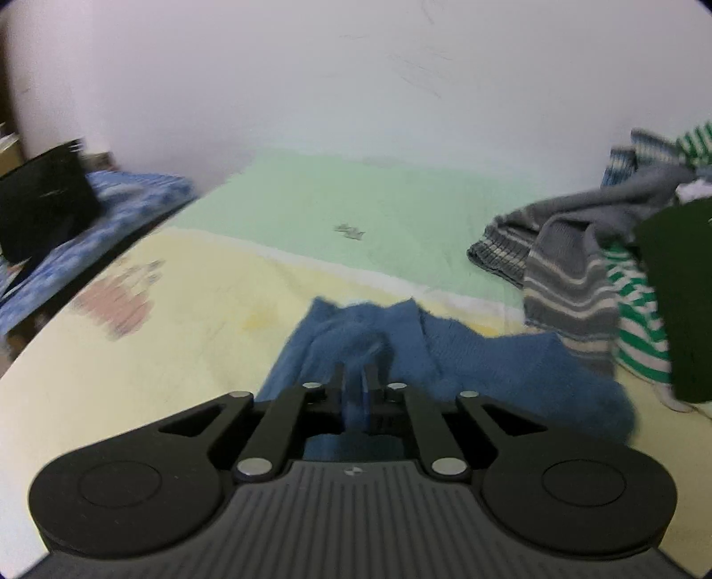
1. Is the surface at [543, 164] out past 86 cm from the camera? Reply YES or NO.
NO
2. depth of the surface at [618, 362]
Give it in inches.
7.5 in
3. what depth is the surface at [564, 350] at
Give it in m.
0.188 m
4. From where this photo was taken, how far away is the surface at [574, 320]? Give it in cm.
21.8 cm
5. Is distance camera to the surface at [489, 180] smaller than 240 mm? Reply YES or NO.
NO
